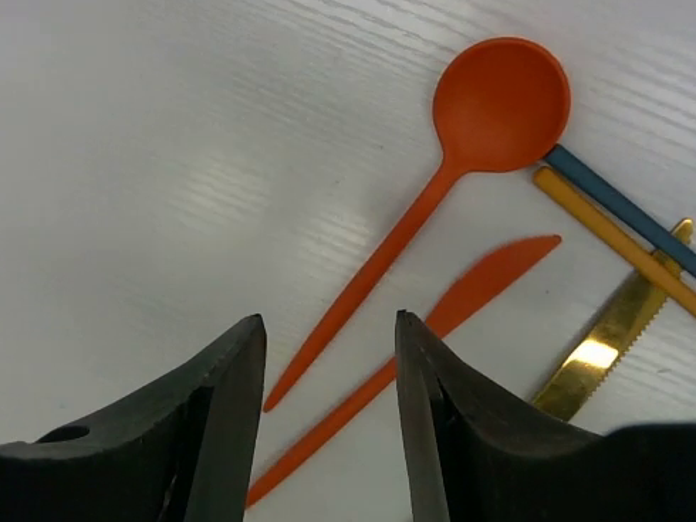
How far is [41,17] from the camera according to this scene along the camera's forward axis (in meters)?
0.206

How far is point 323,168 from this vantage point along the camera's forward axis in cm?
20.1

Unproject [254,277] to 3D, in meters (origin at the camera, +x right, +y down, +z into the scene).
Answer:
(-0.036, 0.006, 0.220)

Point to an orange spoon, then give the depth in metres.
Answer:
(500, 101), 0.173 metres

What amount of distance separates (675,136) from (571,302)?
0.207ft

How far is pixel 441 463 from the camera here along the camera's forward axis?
6.8 centimetres

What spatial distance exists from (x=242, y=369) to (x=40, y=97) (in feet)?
0.550

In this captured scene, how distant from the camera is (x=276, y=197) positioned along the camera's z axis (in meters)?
0.208

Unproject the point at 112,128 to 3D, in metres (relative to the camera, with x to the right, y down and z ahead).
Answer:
(-0.090, -0.051, 0.214)

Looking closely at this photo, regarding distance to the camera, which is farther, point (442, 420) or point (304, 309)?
point (304, 309)

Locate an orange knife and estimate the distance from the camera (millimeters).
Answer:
[460,300], 204 millimeters

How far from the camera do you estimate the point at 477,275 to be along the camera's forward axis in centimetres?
20.0

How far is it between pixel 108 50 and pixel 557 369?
202mm

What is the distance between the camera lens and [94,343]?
24.9 centimetres

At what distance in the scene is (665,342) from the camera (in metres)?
0.194

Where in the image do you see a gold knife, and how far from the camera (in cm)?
(602, 342), 19.7 cm

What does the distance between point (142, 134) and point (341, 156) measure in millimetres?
78

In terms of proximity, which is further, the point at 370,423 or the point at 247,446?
the point at 370,423

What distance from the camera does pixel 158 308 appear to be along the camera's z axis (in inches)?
9.25

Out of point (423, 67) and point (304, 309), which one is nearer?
point (423, 67)
